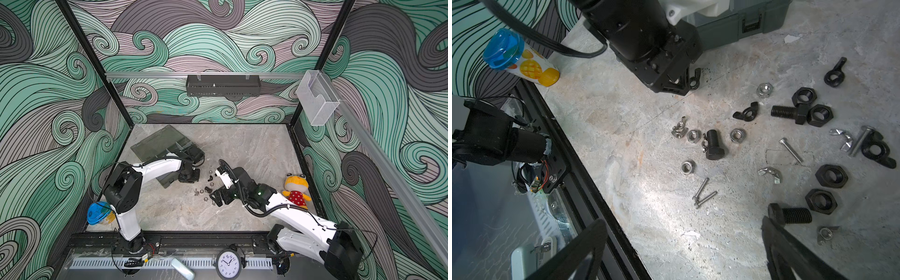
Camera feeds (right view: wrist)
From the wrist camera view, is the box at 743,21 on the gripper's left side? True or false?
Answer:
False.
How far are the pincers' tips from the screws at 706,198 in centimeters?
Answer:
13.9 centimeters.
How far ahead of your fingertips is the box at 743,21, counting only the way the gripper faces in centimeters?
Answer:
23.3 centimeters.
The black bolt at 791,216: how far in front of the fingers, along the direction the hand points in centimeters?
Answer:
6.3 centimeters.
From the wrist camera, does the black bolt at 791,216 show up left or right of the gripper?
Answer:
Right.
